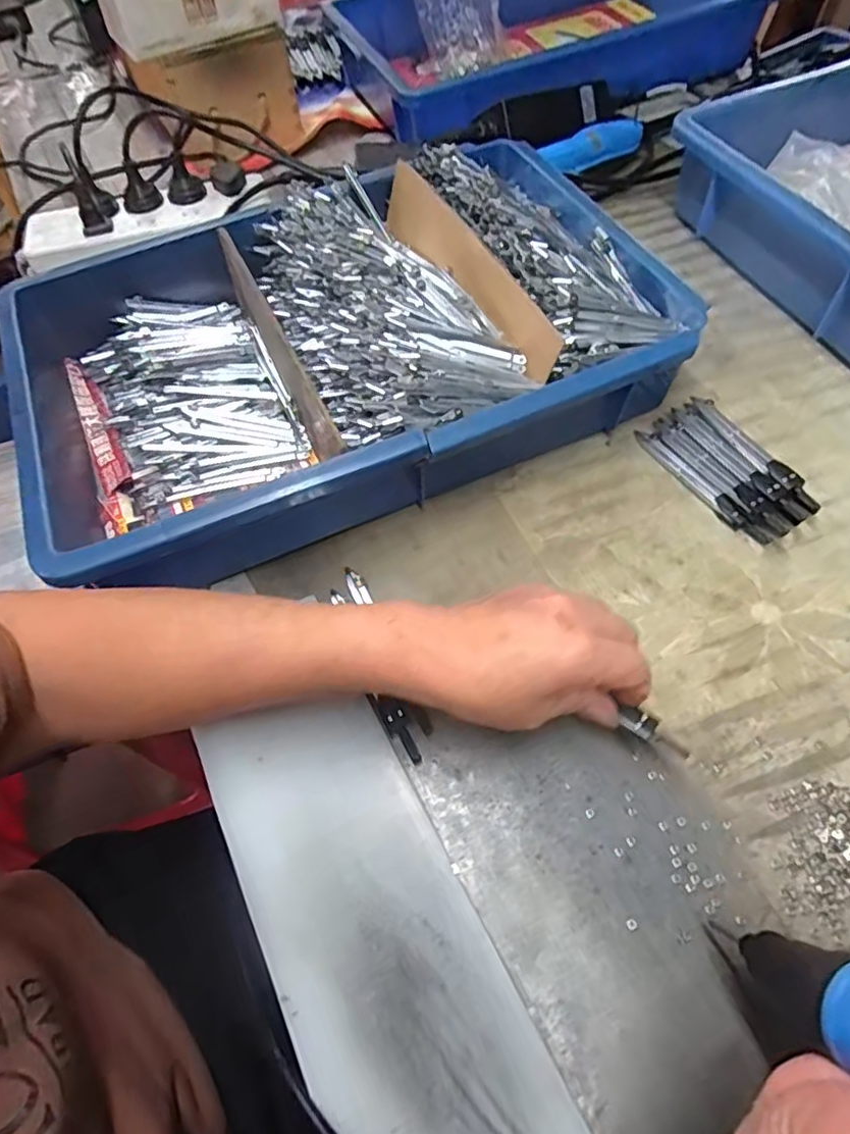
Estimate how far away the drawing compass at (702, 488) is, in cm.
41.3
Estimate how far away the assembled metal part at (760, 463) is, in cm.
41.6
